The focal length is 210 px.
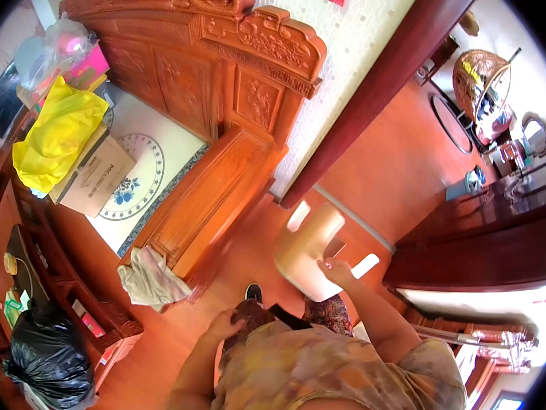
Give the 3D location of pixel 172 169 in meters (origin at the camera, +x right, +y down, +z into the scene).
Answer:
(-0.629, -0.228, 1.205)

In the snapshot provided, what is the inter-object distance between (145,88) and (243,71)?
607mm

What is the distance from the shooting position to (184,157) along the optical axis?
1.081 m

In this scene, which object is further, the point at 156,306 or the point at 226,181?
the point at 226,181

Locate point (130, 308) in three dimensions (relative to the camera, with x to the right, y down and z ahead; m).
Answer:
(-0.846, 0.612, 0.927)

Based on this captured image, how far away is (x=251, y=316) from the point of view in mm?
571

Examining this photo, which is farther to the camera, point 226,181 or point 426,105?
point 426,105

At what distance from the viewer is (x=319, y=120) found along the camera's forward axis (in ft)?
1.816

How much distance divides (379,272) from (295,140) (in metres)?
1.152

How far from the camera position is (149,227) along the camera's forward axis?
513 millimetres

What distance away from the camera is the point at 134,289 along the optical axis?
1.408 ft

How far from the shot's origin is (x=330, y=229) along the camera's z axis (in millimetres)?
531

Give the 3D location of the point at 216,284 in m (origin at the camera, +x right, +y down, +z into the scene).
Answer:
(-0.335, 0.469, 1.153)

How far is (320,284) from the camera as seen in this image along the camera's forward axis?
1.856 ft

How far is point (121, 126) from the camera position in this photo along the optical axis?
1.063 meters

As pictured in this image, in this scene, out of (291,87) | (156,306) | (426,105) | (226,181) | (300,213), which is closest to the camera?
(291,87)

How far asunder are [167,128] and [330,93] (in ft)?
3.090

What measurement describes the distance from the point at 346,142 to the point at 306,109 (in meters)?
0.143

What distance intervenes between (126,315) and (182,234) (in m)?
0.959

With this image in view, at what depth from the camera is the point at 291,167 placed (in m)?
0.870

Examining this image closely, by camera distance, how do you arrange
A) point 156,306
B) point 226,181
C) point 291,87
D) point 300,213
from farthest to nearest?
point 300,213, point 226,181, point 156,306, point 291,87

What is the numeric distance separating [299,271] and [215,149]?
43.0cm
